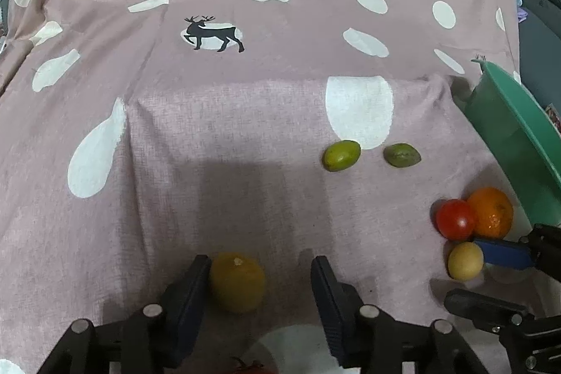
Set the gripper width for the yellow tomato: how wide is it?
A) 8 mm
B) 42 mm
C) 14 mm
D) 24 mm
=> D
In this picture, how far from the camera is the yellow tomato?
A) 64 mm
B) 102 mm
=> B
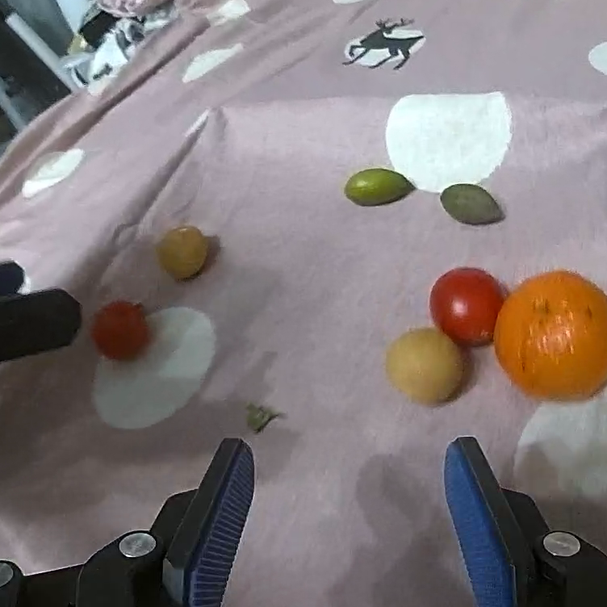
Set the gripper width for the pale yellow fruit: how wide is it?
A) 59 mm
B) 29 mm
=> B
In this picture, how far from the camera is the small stem scrap?
A) 196 mm
B) 419 mm
=> A
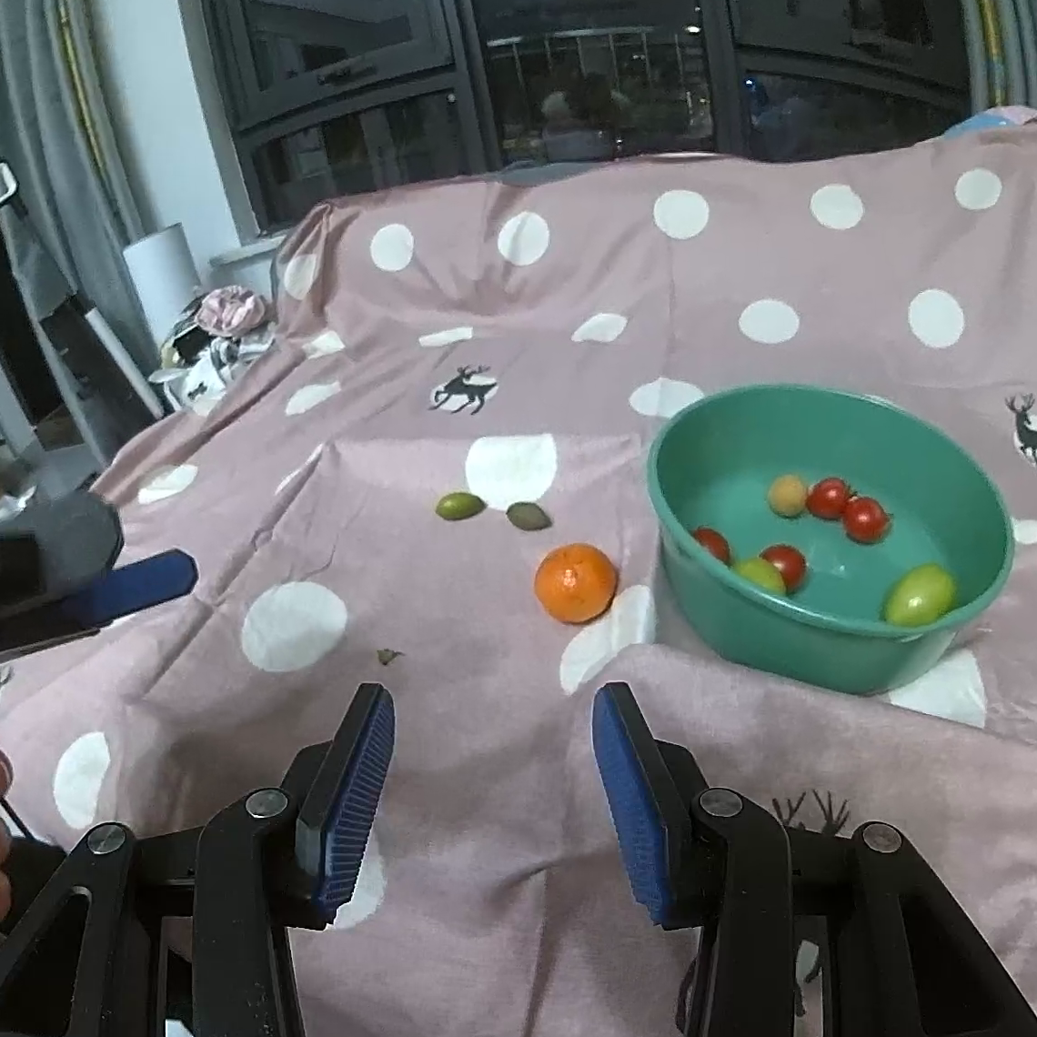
Set the gripper width for the orange: how wide is it?
A) 194 mm
B) 94 mm
C) 46 mm
D) 400 mm
=> C
In this picture, how far from the camera is the small leaf scrap?
A) 151 mm
B) 314 mm
C) 73 mm
D) 651 mm
=> B
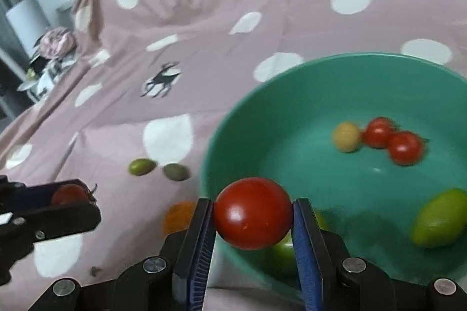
Set the gripper width for the bright red tomato: how wide is it?
A) 10 mm
B) 30 mm
C) 6 mm
D) 18 mm
=> B
In this picture, how far from the camera is the bright red tomato?
A) 52 mm
B) 107 mm
=> B
